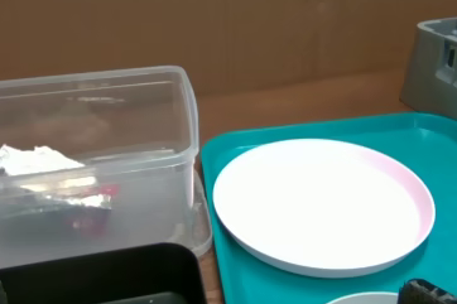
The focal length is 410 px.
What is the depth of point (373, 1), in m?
0.618
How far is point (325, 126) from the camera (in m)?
0.489
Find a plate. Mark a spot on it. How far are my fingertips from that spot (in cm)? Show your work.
Where the fingertips would meet: pixel (199, 295), depth ≈ 9.5 cm
Plate: pixel (323, 206), depth ≈ 37.2 cm
Forward = object depth - fingertip depth = 37.2 - 9.5 = 27.7 cm
Right of the fingertips ≈ 11.0 cm
Down from the fingertips ≈ 1.7 cm
Total distance = √(forward² + right² + down²) = √(27.7² + 11.0² + 1.7²) = 29.9 cm
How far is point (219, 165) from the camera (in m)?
0.448
